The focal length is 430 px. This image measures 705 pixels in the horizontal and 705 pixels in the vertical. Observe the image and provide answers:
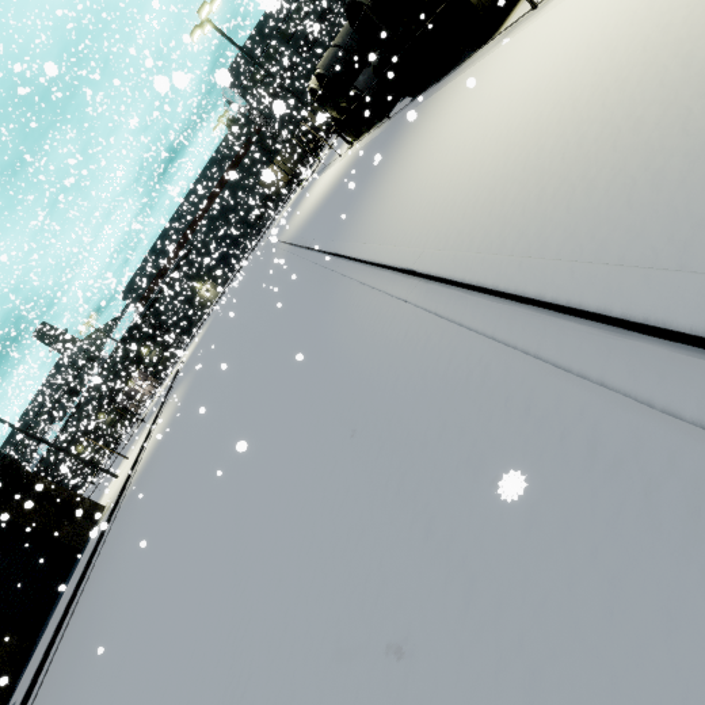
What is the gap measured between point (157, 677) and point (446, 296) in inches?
261

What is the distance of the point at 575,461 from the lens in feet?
9.43

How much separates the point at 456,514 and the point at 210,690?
3.71m

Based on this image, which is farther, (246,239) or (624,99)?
(246,239)

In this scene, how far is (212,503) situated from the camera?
28.3ft

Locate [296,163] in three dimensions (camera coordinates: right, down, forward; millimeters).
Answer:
(-6707, -22257, 49890)

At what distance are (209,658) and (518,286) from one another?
5.48 metres

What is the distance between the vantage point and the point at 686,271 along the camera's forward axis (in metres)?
2.64

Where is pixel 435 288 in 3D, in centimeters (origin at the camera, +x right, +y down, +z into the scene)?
(106, -84, 567)

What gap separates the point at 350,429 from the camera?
219 inches

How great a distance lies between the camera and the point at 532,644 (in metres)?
2.48

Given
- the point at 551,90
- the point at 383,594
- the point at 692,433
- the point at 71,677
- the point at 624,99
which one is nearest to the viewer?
the point at 692,433

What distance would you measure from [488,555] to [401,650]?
3.03ft

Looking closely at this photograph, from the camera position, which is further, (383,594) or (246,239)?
(246,239)

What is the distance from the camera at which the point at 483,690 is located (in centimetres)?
254

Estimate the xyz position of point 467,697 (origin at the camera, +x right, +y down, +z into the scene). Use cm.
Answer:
(64, 197, 259)

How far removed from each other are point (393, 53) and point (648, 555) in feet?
52.8

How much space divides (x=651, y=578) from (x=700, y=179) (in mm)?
2487

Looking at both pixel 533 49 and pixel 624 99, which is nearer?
pixel 624 99

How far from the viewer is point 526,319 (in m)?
3.87

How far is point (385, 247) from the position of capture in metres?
7.69

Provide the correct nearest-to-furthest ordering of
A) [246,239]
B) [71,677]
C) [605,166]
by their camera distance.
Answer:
1. [605,166]
2. [71,677]
3. [246,239]

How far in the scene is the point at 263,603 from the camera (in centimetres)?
492
